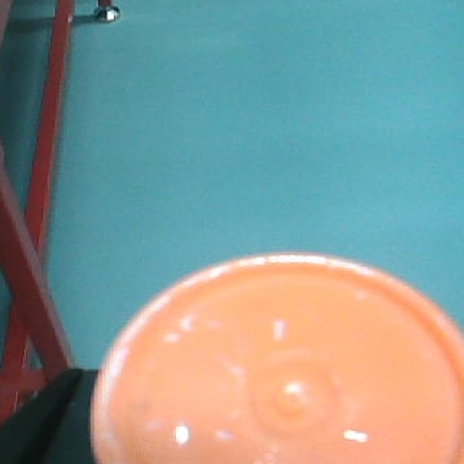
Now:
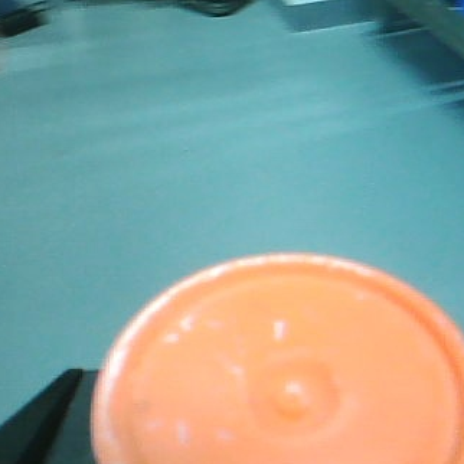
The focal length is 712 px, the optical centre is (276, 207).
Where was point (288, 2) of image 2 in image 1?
out of view
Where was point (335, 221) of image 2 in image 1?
[457, 66]
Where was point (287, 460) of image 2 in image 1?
moved
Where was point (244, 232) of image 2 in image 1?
[369, 65]
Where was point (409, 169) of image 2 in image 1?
out of view
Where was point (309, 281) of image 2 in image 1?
moved
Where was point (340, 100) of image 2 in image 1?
out of view
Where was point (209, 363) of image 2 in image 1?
moved
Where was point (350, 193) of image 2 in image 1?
out of view
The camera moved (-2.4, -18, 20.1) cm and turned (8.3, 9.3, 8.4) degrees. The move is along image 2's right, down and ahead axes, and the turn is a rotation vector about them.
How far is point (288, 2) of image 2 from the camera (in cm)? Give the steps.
Match in image 1: out of view, so can't triangulate
Estimated depth ~ 282.9 cm
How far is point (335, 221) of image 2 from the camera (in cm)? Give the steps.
Match in image 1: (457, 66)
Lens distortion: small
Without the rotation = (457, 66) rotated by (-8.3, -9.3, -8.4) degrees = (322, 158)
Parallax in y = 158 - 221 = -63 px
Pixels from centre = 158 - 207 = -49 px
Depth = (focal length * move down - pixels from centre * move ahead) / parallax = (712 * (-18) - (-49) * 20.1) / (-63) = (-12816 - (-984.9)) / (-63) = -11831.1 / (-63) = 187.8 cm
